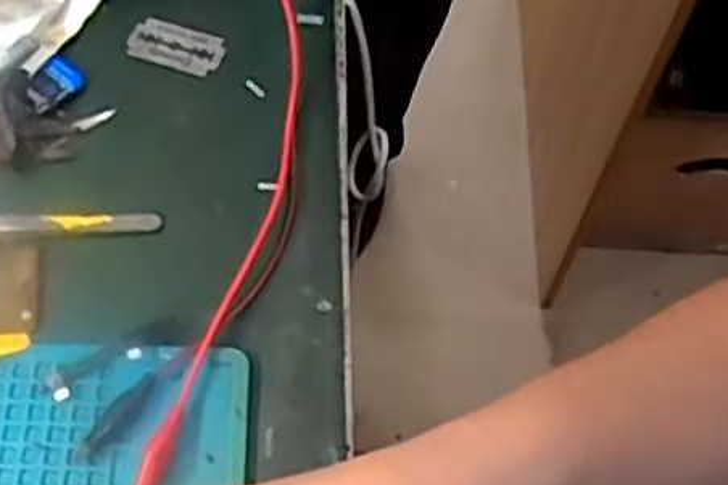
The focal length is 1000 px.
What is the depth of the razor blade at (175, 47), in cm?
43.6
